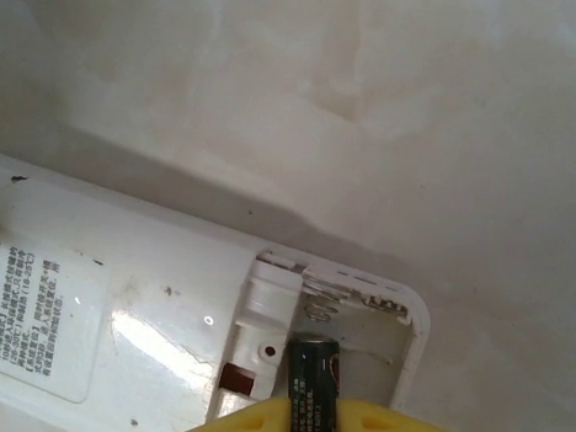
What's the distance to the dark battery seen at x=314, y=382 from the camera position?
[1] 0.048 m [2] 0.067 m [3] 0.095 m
3
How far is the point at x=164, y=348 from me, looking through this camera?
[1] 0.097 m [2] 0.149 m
1
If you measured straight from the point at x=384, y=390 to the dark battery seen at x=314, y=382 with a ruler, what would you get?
0.018 m
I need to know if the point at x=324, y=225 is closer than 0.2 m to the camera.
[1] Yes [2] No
1
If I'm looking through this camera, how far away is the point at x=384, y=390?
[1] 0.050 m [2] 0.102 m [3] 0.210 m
2
